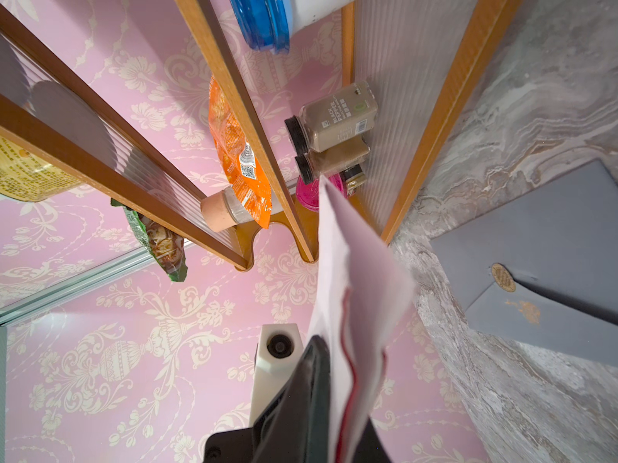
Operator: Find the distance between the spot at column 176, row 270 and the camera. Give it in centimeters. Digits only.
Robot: 33.8
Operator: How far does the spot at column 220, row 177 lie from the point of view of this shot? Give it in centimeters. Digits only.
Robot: 57.3
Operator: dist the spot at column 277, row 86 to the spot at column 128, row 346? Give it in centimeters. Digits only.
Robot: 65.3
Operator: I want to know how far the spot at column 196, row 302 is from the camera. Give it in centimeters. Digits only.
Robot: 66.0
